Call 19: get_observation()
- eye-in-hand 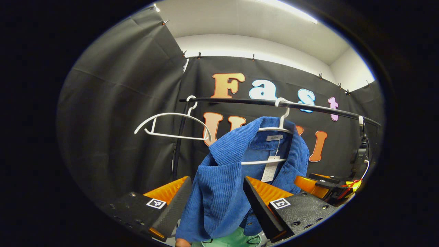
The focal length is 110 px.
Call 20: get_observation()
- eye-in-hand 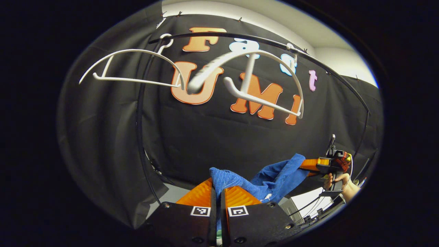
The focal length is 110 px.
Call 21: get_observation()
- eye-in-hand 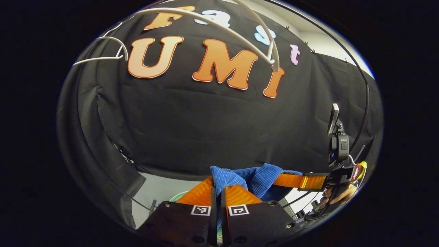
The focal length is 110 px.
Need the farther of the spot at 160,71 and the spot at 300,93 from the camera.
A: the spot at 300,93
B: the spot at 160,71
A
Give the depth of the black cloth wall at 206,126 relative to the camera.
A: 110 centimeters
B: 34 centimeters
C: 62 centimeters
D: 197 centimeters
C
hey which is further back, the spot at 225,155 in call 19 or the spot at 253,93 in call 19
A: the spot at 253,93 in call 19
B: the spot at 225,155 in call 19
A
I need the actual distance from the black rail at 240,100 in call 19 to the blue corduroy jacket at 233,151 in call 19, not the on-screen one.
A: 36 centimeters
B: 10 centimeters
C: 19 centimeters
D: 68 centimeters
C
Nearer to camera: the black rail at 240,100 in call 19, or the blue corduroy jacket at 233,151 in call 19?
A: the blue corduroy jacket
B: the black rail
A
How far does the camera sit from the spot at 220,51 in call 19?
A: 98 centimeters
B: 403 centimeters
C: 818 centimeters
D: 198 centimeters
A
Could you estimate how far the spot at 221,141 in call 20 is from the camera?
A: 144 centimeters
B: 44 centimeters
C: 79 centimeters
C
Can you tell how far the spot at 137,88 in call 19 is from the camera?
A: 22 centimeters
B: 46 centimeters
B
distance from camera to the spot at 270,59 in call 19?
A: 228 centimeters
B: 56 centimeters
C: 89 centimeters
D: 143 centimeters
C
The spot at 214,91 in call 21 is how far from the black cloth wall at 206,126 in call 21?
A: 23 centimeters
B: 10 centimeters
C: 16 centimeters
A
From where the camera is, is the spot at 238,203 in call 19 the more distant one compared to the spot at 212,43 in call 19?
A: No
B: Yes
A
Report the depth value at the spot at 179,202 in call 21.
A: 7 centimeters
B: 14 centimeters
A
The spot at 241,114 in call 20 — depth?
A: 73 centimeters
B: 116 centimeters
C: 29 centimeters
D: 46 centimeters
A
